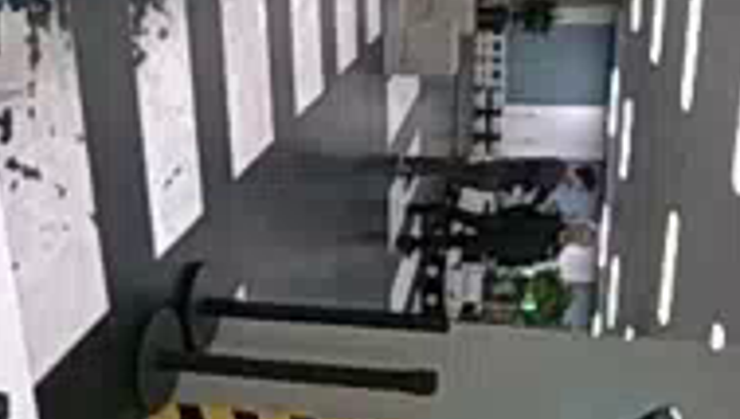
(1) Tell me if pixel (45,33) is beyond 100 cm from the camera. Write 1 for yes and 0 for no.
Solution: 1
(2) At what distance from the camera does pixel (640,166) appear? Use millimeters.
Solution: I'd estimate 10851 mm.
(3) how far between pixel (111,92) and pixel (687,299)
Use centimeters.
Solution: 668.1 cm
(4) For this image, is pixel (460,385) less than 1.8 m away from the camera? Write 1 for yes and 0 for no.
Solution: 0
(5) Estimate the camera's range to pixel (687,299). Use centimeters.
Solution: Maybe 783.1 cm.
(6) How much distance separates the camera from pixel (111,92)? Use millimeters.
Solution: Approximately 2272 mm.
